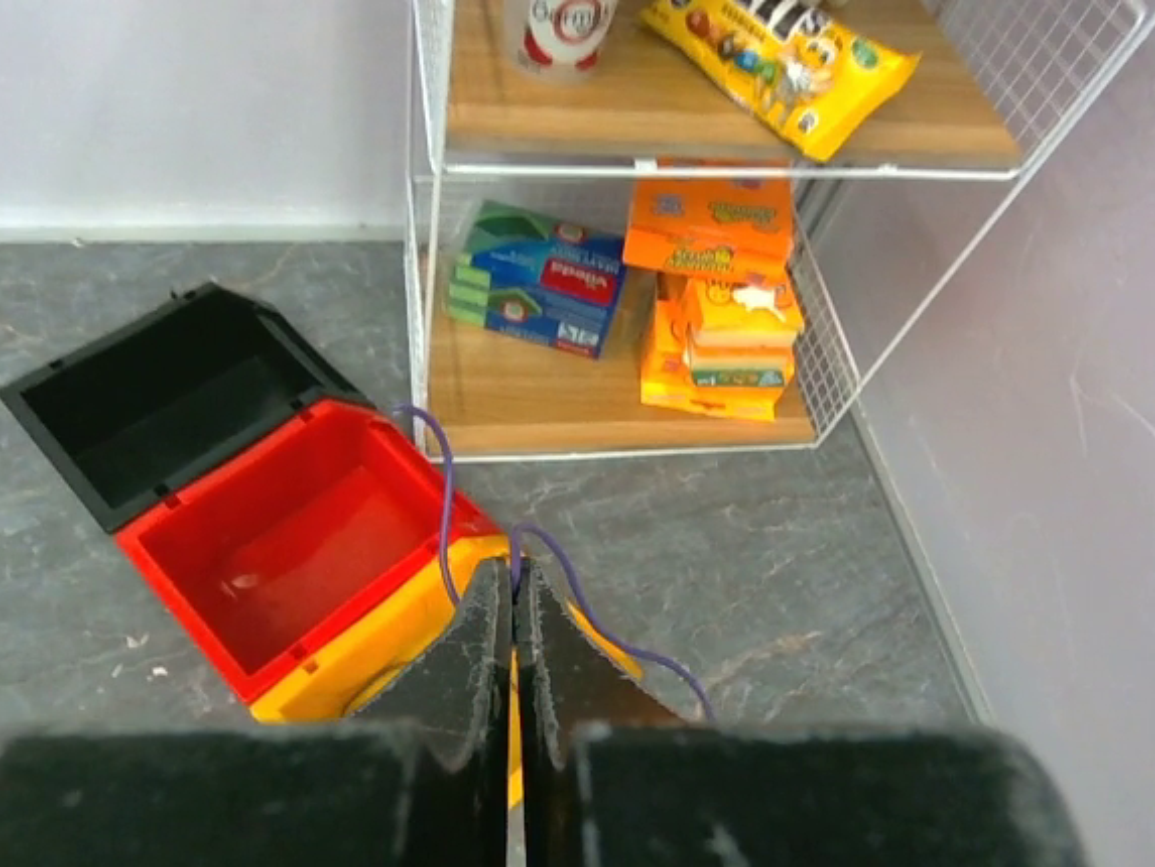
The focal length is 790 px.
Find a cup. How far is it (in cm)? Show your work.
Position in the image: (553, 35)
Edge pixels: (506, 40), (603, 40)
Span in pixels = 603 - 506 = 97 px
Real span ≈ 4.4 cm
Depth = focal length * real span / span in pixels = 790 * 4.4 / 97 = 35.8 cm
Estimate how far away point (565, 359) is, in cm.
59.4
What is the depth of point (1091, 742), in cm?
44.8
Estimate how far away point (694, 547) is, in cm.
54.2
